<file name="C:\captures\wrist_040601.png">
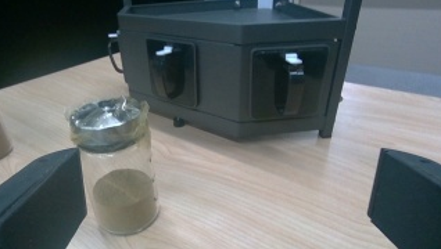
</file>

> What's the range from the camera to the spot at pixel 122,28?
45.3 cm.
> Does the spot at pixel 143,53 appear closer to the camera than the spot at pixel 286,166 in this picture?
No.
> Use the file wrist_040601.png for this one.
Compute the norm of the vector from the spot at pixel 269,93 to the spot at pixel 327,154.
11.1 cm.
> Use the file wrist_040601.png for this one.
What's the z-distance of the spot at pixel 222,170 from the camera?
36.4 cm.
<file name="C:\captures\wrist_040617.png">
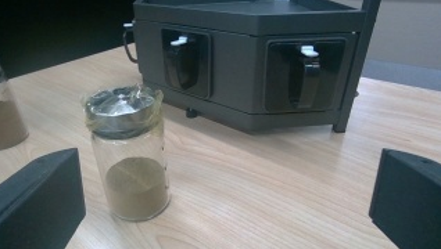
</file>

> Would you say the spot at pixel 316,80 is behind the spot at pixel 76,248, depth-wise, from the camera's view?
Yes.
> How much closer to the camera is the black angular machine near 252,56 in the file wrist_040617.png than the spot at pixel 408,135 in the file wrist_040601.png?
8.8 cm.
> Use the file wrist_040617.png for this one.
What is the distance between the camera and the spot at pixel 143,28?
45.8 cm.
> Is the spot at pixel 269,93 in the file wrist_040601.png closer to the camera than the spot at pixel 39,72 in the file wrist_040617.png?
Yes.
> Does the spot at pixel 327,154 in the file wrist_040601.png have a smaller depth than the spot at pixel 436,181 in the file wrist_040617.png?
No.
